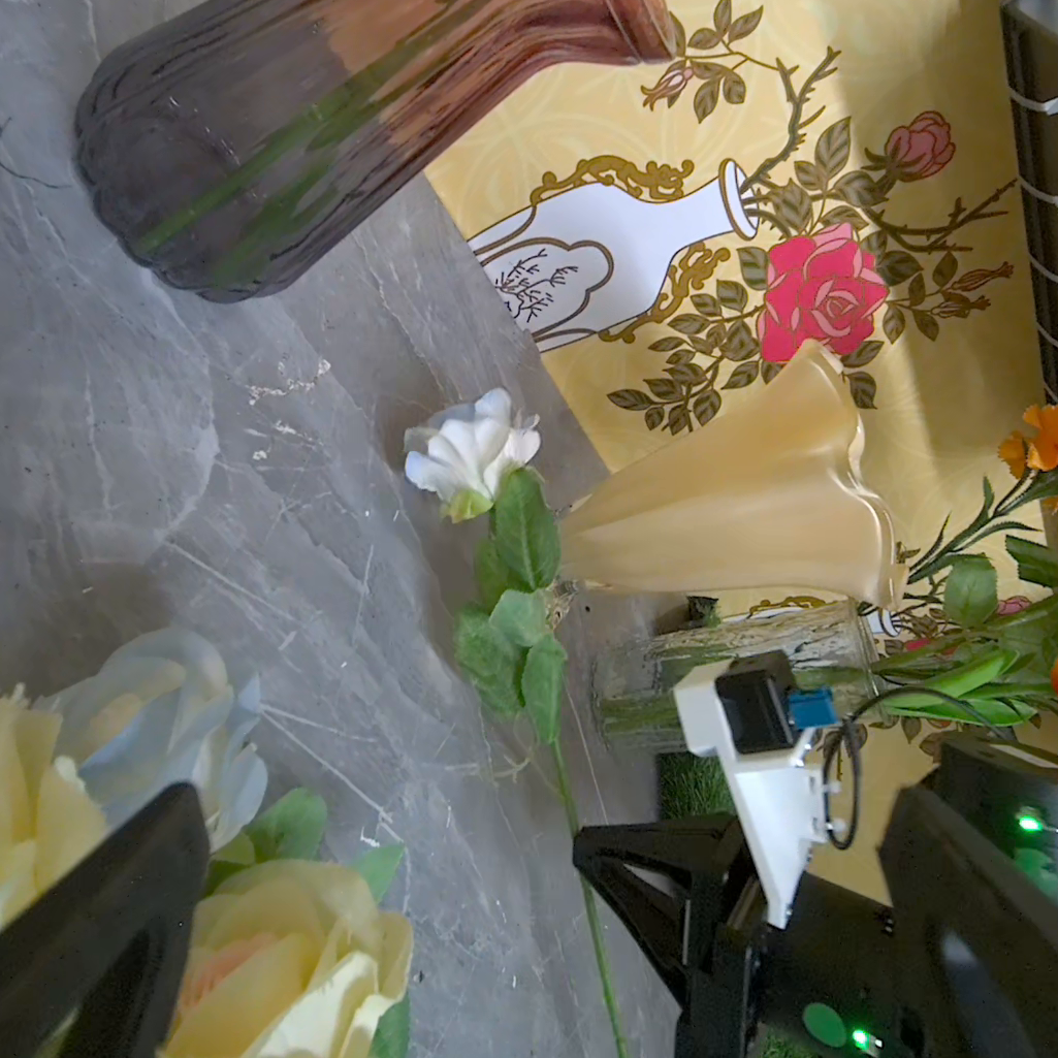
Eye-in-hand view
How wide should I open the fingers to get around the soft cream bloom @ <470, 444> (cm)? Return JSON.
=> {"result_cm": 6.6}
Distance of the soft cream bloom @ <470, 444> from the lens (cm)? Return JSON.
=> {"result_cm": 37.5}
